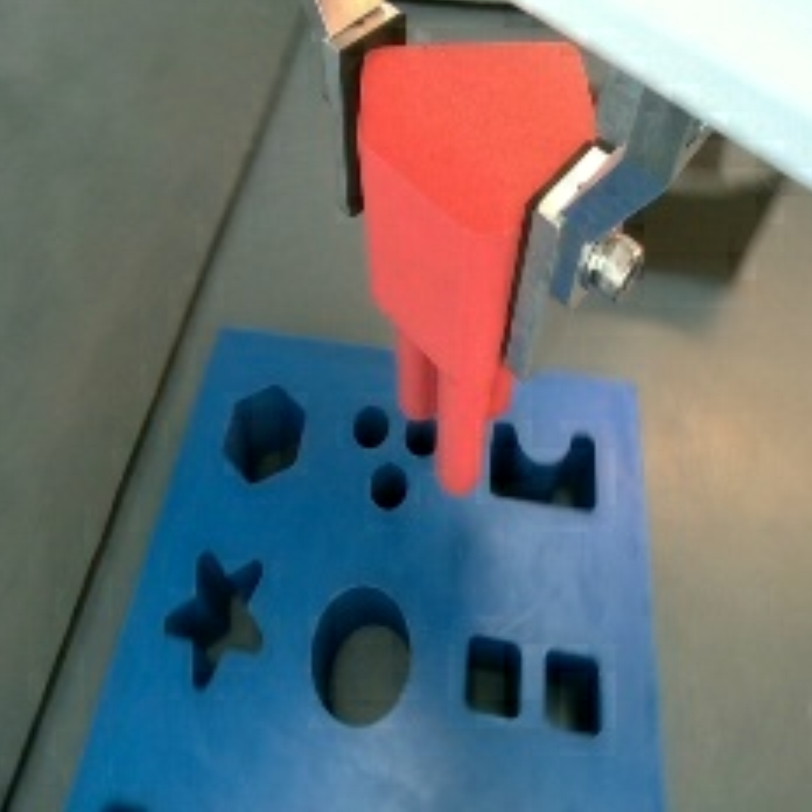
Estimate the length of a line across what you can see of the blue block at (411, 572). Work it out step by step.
Actual size ≈ 23.2 cm
Endpoints: (145, 572), (649, 572)
Size in pixels = 649 − 145 = 504 px
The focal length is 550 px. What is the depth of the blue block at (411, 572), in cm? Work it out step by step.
Depth = focal length × actual size ÷ size in pixels = 550 × 23.2 ÷ 504 = 25.3 cm
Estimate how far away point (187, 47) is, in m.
0.410
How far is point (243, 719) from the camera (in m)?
0.226
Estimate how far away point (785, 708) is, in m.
0.266
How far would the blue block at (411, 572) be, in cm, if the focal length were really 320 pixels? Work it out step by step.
Depth = focal length × actual size ÷ size in pixels = 320 × 23.2 ÷ 504 = 14.7 cm
